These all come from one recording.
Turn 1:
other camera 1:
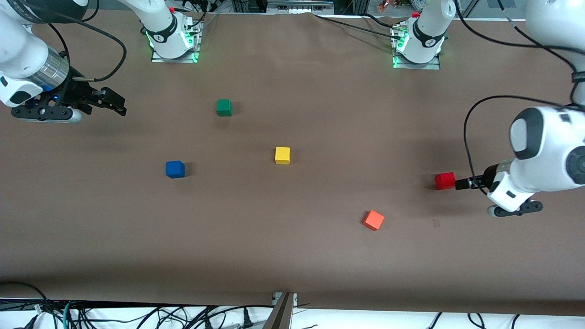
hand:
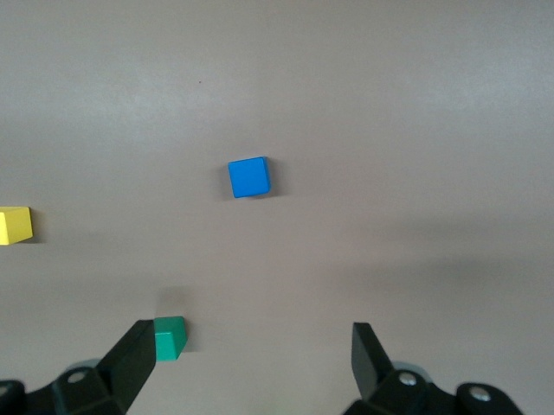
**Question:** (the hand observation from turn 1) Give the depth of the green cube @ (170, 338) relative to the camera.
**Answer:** Around 51.0 cm.

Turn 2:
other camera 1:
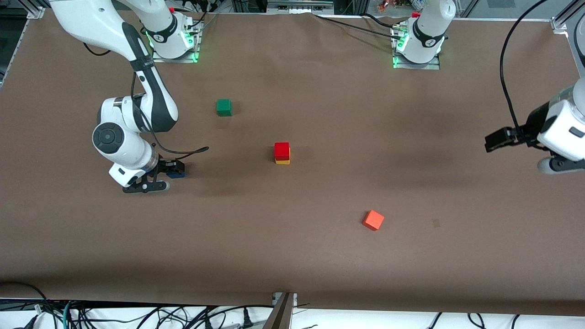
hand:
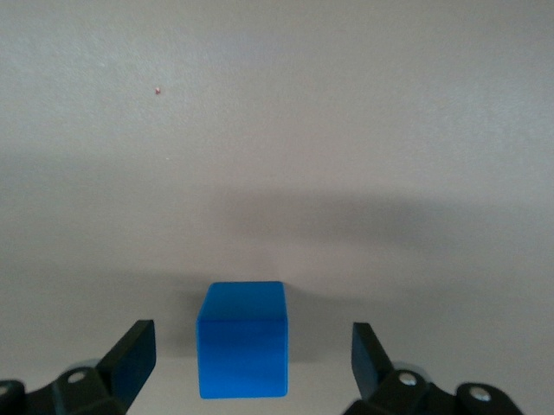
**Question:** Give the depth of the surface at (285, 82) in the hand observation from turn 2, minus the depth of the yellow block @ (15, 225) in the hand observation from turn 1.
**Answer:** -30.2 cm.

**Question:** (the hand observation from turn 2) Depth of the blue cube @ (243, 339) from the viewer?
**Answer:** Around 17.7 cm.

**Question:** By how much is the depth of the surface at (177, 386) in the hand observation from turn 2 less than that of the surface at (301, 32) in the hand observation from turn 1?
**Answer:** 22.7 cm.

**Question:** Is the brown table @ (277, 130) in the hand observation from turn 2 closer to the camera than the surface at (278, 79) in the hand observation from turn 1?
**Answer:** Yes.

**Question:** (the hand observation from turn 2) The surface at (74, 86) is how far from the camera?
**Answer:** Around 19.7 cm.

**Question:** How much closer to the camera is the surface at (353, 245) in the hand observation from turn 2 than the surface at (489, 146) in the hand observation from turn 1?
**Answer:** 25.6 cm.

